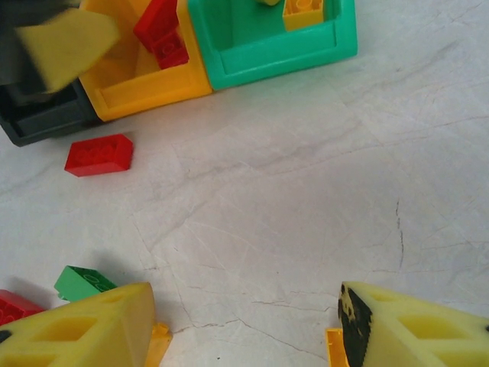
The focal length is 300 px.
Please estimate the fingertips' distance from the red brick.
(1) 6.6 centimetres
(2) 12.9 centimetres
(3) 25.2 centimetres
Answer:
3
